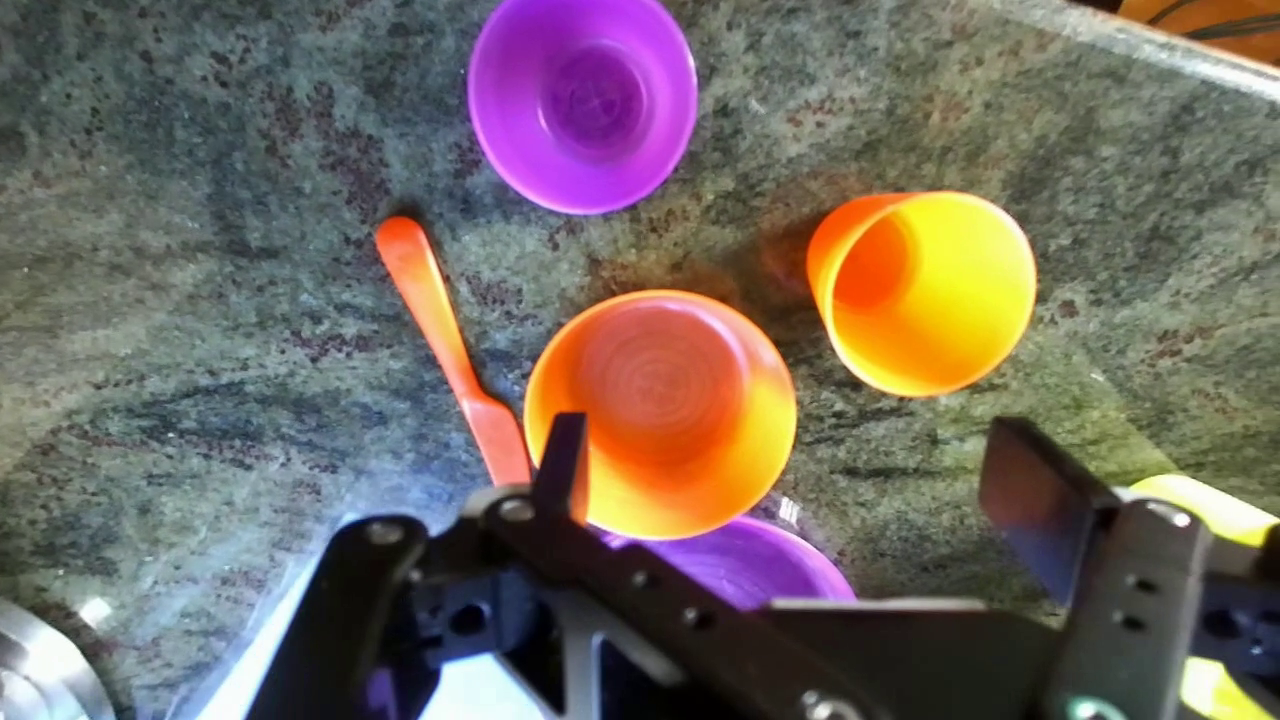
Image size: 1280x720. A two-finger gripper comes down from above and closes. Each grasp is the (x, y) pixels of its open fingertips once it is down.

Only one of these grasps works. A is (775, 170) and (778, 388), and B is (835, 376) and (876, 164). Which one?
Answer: B

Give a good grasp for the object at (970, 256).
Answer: [[835, 372], [973, 181]]

